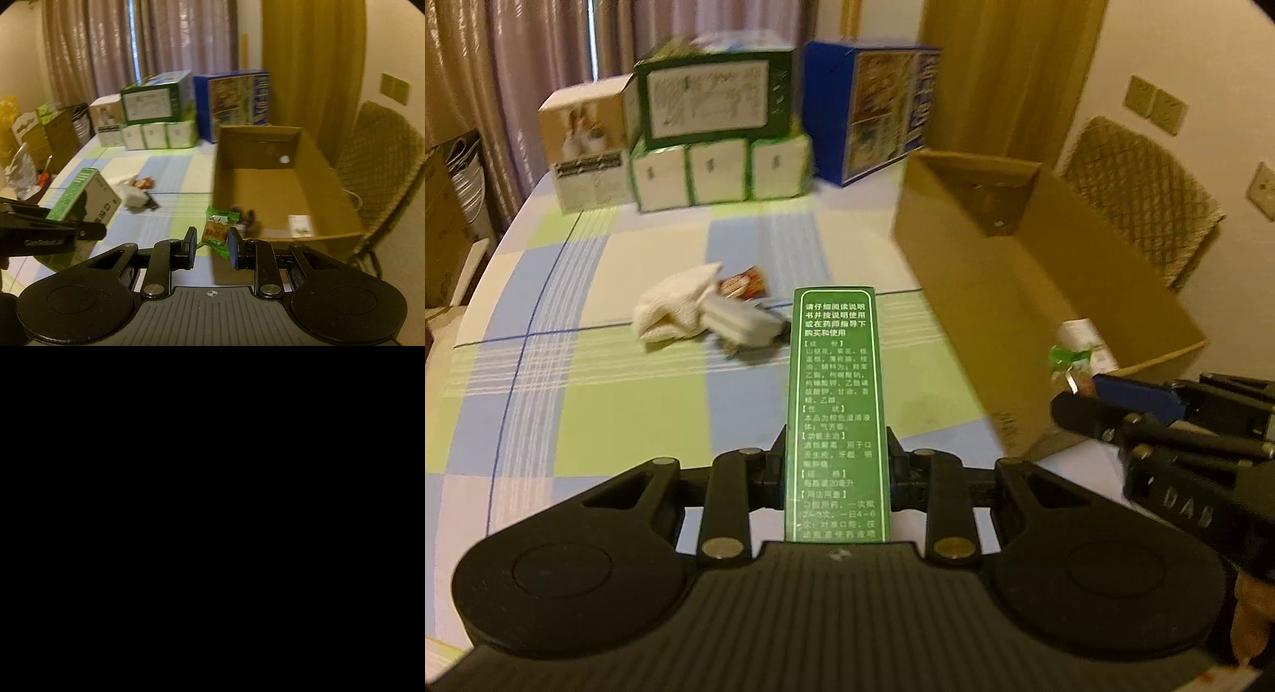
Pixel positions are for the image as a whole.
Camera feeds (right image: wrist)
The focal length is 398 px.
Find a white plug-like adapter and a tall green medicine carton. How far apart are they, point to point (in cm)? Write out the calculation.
White plug-like adapter: at (744, 324), depth ≈ 32.6 cm
Tall green medicine carton: at (837, 404), depth ≈ 11.7 cm
Gap across the image ≈ 8.5 cm
Depth gap = 32.6 - 11.7 = 20.9 cm
Distance = √(gap across the image² + depth gap²) = √(8.5² + 20.9²) = 22.6 cm
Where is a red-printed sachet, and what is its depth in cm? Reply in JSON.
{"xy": [746, 282], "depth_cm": 40.8}
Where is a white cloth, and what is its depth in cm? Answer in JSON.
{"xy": [675, 304], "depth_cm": 34.5}
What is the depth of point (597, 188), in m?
0.481
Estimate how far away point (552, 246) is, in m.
0.443
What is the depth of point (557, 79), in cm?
93.1
